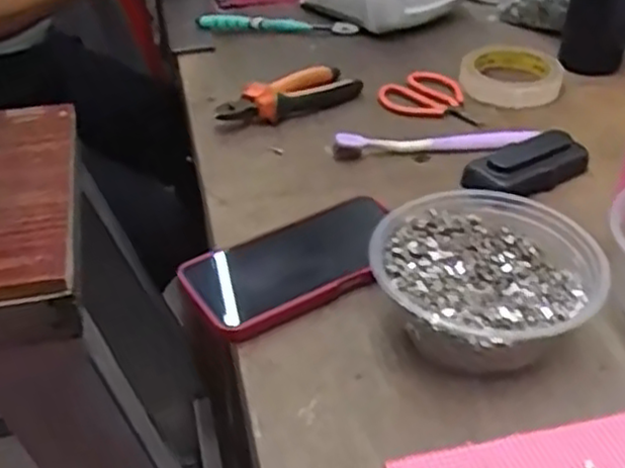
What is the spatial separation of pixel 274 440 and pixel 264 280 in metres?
0.135

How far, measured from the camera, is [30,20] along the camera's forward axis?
3.316ft

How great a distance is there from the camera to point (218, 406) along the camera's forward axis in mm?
1109

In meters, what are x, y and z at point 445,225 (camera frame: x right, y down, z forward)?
(0.088, -0.005, 0.495)

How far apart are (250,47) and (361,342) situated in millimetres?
466

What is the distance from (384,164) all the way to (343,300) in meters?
0.188

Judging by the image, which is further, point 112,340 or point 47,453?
point 112,340

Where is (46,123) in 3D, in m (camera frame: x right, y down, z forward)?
(-0.281, -0.116, 0.785)

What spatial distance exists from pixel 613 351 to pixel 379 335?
0.487 feet

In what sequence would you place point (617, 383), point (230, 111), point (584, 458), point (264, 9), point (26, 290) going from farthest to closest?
point (264, 9)
point (230, 111)
point (26, 290)
point (617, 383)
point (584, 458)

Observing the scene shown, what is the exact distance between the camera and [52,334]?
24.70 inches

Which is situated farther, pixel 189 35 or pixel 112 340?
pixel 112 340

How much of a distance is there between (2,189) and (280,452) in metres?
0.412

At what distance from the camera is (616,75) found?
2.614 ft

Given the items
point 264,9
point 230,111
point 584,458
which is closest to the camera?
point 584,458

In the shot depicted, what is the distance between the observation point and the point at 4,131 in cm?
76.3

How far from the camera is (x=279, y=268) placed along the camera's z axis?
20.79 inches

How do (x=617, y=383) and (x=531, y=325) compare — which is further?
(x=617, y=383)

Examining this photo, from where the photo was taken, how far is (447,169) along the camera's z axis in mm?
641

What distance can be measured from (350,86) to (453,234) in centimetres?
29.4

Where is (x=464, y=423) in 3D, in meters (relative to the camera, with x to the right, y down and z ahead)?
(0.088, 0.109, 0.427)

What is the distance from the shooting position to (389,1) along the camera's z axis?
0.805 metres

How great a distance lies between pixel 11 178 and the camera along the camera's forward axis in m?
0.692
